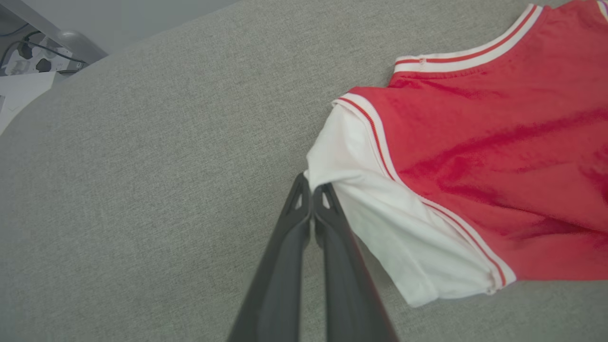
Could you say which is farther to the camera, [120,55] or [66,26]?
[66,26]

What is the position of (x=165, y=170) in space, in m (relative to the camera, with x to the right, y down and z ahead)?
(-0.108, 0.006, 0.181)

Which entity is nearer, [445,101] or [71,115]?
[445,101]

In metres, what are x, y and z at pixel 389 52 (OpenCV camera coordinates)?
(0.074, -0.095, 0.195)

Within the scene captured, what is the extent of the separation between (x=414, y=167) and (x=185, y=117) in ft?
0.605

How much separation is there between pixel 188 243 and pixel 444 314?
0.190 meters

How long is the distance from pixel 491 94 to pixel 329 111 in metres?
0.129

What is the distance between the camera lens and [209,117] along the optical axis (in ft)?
0.621

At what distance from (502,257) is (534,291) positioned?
1.95 inches

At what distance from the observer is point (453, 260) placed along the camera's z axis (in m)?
0.141

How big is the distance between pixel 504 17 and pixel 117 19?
21.12 inches

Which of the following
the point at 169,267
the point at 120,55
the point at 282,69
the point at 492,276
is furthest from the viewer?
the point at 120,55

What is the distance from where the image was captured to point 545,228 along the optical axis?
0.155 m

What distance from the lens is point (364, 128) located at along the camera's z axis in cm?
16.3

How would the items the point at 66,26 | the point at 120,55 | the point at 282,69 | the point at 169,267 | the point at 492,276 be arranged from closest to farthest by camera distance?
the point at 492,276 → the point at 169,267 → the point at 282,69 → the point at 120,55 → the point at 66,26

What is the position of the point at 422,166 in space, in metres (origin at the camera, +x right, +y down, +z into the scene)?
(0.087, 0.003, 0.167)

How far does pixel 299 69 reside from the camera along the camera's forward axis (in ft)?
0.640

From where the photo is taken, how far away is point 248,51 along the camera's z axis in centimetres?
20.4

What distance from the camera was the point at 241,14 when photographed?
0.218 metres

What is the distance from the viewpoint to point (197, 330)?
6.22 inches

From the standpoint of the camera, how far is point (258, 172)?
0.580ft

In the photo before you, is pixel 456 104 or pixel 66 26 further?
pixel 66 26

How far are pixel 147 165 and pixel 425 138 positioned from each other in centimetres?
21.6
